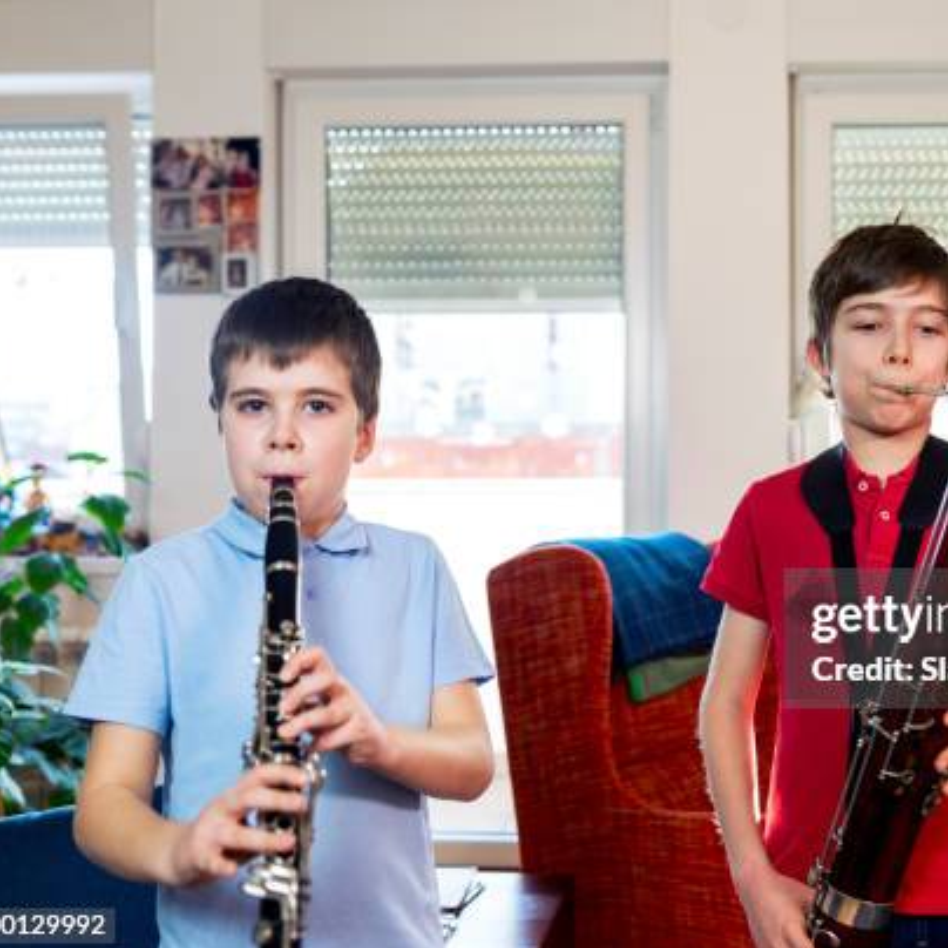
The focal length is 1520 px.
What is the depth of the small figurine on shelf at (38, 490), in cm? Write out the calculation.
Edges: (34, 462), (39, 527)
Real span ~ 15.8 cm
Span in the image = sqrt((39 - 34)**2 + (527 - 462)**2) = 65 px
Depth = focal length * real span / span in the image = 1520 * 15.8 / 65 = 369.5 cm
